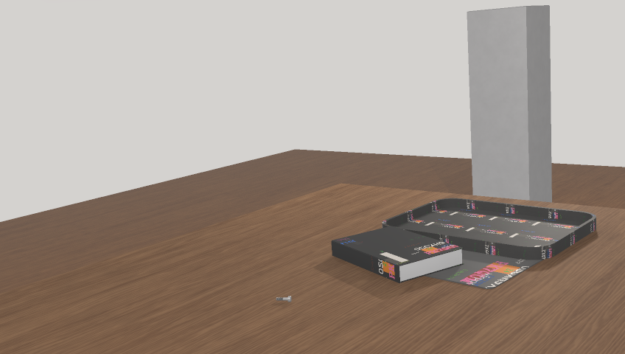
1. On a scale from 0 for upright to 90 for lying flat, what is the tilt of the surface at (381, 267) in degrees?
0
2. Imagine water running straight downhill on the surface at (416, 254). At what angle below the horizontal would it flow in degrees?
0
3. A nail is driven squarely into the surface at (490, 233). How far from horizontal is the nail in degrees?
90
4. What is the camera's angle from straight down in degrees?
79
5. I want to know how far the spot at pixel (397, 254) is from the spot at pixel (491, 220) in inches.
11
